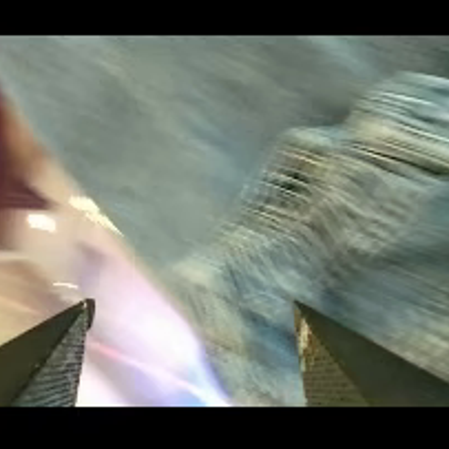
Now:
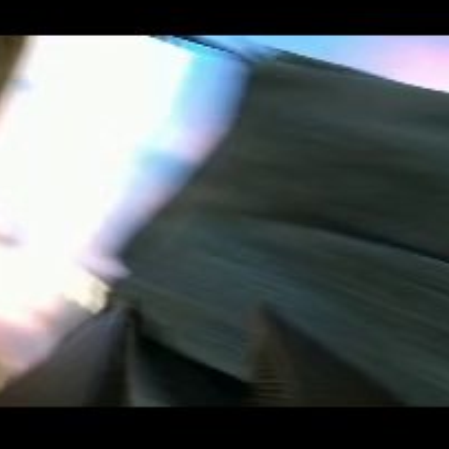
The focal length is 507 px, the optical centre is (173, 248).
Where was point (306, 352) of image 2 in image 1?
on the gripper
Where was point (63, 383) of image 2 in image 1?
on the gripper
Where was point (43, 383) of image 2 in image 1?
on the gripper
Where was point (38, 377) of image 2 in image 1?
on the gripper
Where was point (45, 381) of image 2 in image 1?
on the gripper
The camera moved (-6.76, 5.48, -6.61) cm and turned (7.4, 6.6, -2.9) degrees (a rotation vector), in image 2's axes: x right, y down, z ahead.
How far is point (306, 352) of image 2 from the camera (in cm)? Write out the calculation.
In image 1: it moves with the camera, so can't triangulate
Depth ≈ 12.6 cm
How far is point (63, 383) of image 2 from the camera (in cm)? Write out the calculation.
In image 1: it moves with the camera, so can't triangulate
Depth ≈ 10.8 cm
